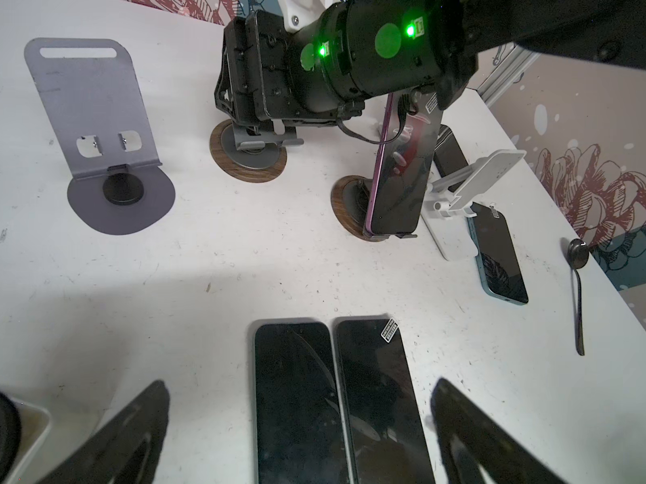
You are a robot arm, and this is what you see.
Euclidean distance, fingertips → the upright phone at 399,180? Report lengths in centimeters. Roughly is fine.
25 centimeters
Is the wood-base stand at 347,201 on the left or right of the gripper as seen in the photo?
right
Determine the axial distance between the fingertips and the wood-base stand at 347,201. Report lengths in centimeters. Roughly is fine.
26 centimeters
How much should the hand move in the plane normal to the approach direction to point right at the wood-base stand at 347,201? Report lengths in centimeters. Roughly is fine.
right by 6 centimeters, then down by 3 centimeters
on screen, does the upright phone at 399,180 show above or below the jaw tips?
above
